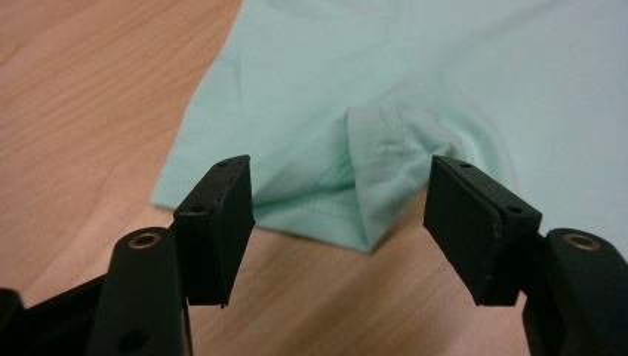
Comparing how far point column 347, row 74 and point column 372, row 266 are from the camera, the farther is point column 347, row 74.
The straight-line distance between point column 372, row 266 and point column 304, row 36 is 0.114 metres.
As the crow flies, point column 482, row 74 to point column 277, row 21 is 0.103 metres.
The depth of point column 107, row 31 is 0.165 metres.
From point column 347, row 74 to point column 88, row 76 it is 0.125 metres.
In camera coordinates, point column 304, row 36 has a depth of 0.159 metres.
The depth of point column 277, row 21 is 0.163 metres.
Point column 482, row 74 has a depth from the camera of 0.147 metres.
